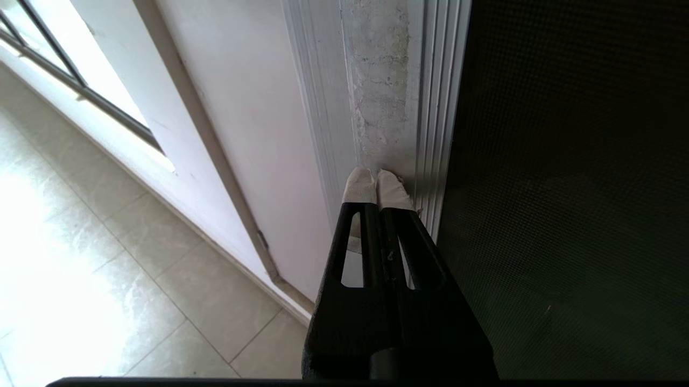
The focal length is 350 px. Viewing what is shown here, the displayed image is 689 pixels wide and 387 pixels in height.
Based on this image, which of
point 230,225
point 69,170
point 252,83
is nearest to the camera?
point 252,83

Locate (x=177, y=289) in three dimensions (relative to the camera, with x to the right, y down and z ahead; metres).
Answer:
(-0.769, 0.437, 1.592)

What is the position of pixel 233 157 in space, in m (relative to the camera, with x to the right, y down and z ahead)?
(-0.278, -0.092, 0.866)

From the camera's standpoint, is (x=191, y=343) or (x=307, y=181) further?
(x=191, y=343)

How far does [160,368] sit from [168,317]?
0.705ft

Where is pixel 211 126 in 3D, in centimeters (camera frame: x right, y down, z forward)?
(-31.8, -16.2, 82.8)

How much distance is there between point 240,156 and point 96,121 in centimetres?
157.6

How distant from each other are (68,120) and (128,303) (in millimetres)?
1989

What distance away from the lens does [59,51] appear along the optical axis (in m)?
1.810

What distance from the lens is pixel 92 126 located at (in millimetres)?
2083

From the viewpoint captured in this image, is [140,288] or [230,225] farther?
[140,288]

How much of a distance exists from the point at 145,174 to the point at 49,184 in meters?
0.956

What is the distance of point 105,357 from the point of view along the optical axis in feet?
4.696

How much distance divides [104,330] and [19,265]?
0.768m

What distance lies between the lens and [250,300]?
1506 mm

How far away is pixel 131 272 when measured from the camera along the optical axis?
1.698 meters

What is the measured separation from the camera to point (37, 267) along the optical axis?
180.2 cm

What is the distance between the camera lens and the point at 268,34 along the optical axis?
1.508ft

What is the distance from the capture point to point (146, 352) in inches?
55.88

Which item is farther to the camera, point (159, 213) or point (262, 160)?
point (159, 213)

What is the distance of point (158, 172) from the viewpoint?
150.8cm

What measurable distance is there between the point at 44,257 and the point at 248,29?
2.075m

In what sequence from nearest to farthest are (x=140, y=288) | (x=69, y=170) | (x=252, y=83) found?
1. (x=252, y=83)
2. (x=140, y=288)
3. (x=69, y=170)
